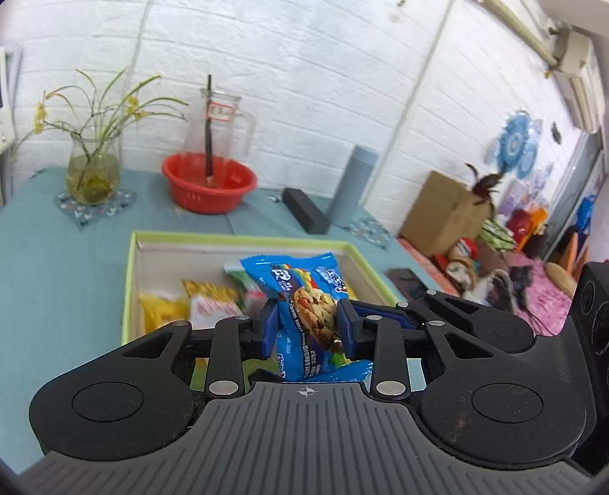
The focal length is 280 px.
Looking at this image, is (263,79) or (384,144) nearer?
(263,79)

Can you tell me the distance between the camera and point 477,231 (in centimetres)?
92.1

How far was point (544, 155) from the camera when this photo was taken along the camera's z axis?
116.1 cm

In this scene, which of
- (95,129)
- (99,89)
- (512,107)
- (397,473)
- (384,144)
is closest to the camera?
(397,473)

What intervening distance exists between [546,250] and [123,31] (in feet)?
10.75

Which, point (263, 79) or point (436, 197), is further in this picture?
point (436, 197)

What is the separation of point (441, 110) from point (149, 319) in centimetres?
88.6

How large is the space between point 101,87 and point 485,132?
1.18 m

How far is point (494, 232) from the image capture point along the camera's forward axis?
97.1 centimetres

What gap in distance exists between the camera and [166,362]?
0.216ft

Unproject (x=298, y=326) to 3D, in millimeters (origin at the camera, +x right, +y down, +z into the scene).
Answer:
(-6, 43, 135)

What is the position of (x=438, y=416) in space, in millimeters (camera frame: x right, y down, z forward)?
(28, 39, 48)

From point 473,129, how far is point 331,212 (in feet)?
2.13

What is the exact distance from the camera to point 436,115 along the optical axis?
745 millimetres

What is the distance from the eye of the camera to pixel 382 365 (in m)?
0.07

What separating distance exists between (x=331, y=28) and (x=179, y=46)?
0.33 meters

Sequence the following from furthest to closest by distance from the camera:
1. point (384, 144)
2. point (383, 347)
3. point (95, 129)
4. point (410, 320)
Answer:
1. point (384, 144)
2. point (95, 129)
3. point (410, 320)
4. point (383, 347)

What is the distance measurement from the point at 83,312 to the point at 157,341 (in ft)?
0.86

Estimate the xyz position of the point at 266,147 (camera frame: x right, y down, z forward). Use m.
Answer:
(-0.103, -0.210, 0.626)

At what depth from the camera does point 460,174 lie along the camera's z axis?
94.4 centimetres

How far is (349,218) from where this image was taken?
65.2 centimetres

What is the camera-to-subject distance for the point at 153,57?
15.90 inches

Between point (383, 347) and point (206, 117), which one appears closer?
point (383, 347)
